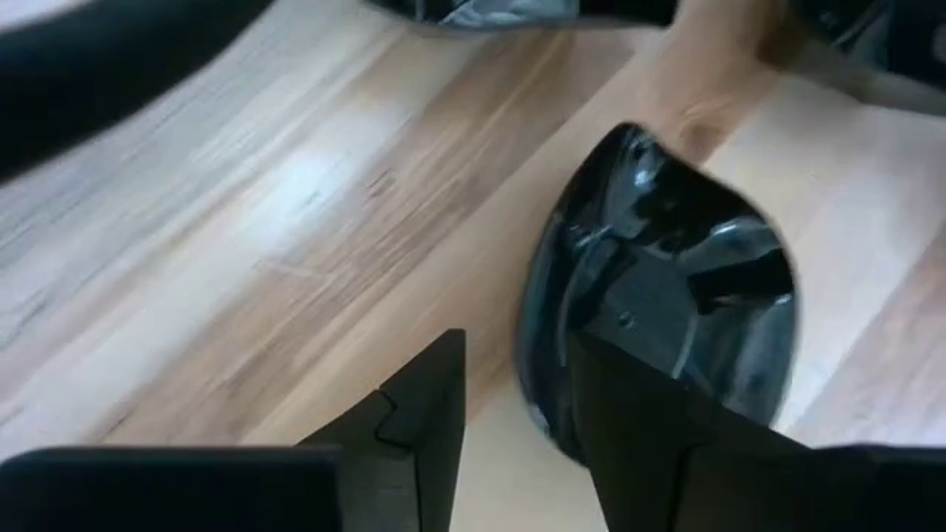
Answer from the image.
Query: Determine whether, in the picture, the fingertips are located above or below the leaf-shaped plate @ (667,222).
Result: below
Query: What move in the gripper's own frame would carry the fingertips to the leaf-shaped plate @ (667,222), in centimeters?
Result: right 4; up 2; forward 4
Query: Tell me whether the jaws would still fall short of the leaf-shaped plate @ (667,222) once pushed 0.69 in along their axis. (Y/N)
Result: Y
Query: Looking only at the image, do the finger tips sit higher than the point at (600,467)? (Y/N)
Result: Y
